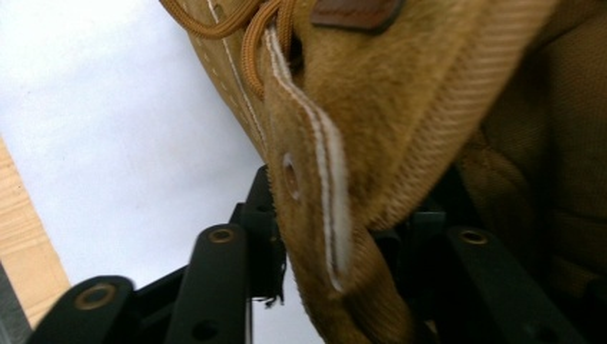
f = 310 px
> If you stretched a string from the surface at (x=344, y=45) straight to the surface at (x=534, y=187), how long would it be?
8.7 centimetres.
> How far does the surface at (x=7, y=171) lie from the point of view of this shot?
20.1 centimetres.
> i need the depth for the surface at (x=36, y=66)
18.7 centimetres.
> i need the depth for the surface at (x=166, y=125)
19.1 centimetres.
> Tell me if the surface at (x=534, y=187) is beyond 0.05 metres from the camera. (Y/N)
Y.
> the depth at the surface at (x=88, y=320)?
5.2 centimetres.
